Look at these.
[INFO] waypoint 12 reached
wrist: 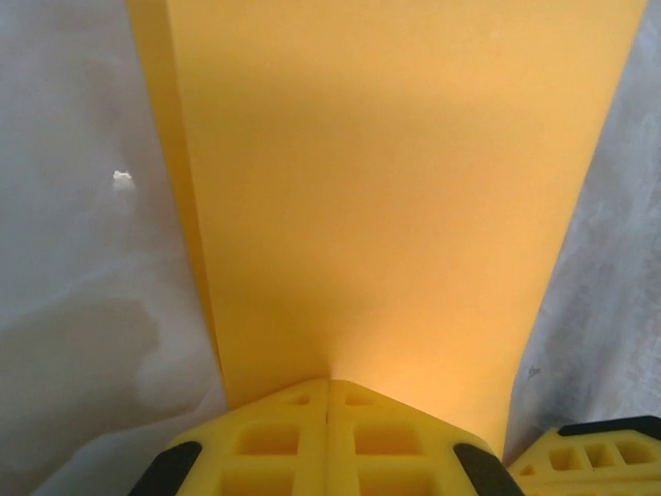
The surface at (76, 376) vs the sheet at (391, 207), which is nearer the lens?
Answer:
the surface at (76, 376)
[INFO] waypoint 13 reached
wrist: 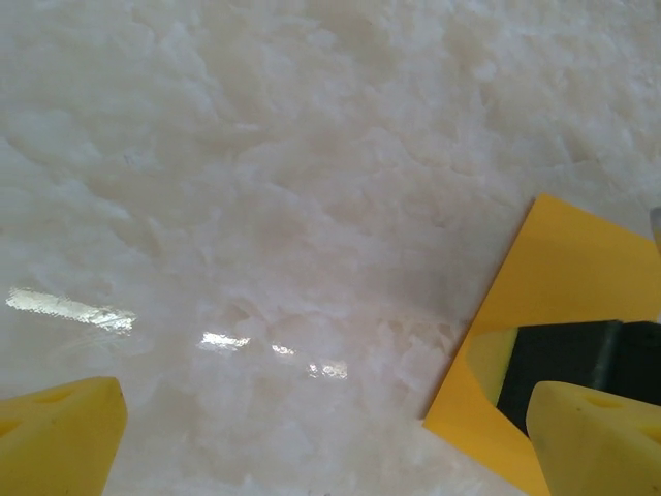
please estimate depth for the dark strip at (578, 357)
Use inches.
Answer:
6.1 inches
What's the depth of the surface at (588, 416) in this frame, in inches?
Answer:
2.9 inches
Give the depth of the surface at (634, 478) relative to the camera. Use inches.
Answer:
2.5 inches
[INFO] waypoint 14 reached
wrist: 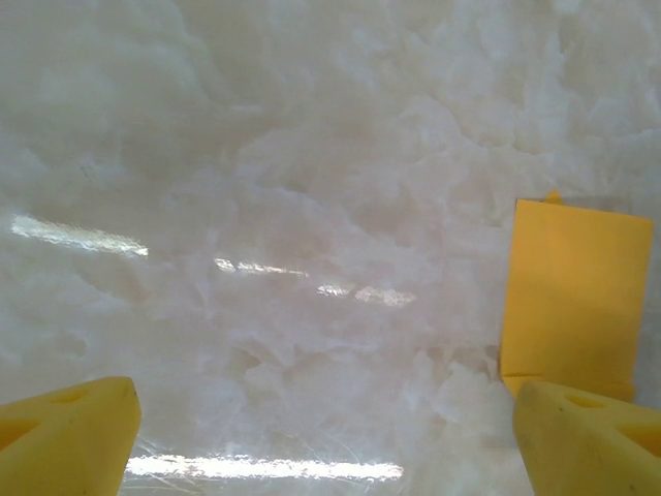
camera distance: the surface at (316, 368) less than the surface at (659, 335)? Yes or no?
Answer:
yes
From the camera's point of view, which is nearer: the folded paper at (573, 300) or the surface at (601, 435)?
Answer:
the surface at (601, 435)
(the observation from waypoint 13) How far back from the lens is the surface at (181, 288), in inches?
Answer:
8.3 inches
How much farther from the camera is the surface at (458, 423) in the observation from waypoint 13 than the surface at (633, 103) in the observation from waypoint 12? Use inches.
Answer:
3.1 inches
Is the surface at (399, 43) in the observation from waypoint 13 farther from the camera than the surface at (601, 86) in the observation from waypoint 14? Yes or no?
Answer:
yes
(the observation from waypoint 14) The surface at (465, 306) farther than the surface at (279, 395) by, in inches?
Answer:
1.2 inches
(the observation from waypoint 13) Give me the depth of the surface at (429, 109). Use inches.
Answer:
11.3 inches
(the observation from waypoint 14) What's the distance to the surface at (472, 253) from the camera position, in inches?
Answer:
8.3 inches
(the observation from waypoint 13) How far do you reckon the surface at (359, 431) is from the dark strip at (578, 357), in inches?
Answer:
5.0 inches
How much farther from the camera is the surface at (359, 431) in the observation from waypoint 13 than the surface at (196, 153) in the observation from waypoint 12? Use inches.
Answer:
6.5 inches
